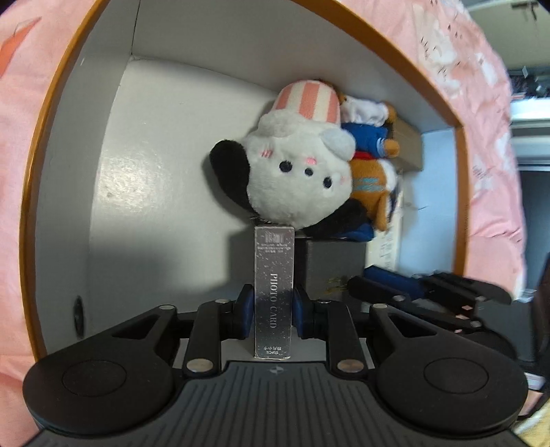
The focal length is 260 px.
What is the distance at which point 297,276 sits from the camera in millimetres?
189

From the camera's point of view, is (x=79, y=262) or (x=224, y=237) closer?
(x=79, y=262)

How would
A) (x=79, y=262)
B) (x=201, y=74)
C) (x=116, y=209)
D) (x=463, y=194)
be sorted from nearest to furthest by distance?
(x=79, y=262), (x=116, y=209), (x=201, y=74), (x=463, y=194)

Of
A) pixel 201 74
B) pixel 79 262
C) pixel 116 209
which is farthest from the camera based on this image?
pixel 201 74

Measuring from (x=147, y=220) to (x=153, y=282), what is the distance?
43 millimetres

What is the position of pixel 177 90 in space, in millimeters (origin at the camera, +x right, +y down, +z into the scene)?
(-71, -100, 157)

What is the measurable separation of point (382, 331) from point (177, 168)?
0.155 metres

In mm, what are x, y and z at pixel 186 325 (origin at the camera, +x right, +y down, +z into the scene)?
(-34, 37, 90)

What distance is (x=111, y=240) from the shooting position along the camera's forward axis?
142mm

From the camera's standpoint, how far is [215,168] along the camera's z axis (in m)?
0.161

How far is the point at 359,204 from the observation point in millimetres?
172

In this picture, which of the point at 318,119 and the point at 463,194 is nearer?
the point at 318,119

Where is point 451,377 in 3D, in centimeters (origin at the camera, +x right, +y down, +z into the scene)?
(4.5, 3.9, 4.6)

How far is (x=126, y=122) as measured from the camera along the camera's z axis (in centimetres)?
14.1

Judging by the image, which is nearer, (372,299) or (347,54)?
(347,54)

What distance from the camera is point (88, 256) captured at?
13.4 cm

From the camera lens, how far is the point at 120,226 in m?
0.145

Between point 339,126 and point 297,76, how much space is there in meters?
0.061

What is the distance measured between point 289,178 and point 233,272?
0.282 ft

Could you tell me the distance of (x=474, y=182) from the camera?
0.370 m

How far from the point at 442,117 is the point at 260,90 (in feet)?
0.589

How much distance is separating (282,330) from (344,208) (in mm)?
89

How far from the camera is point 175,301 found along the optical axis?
168mm
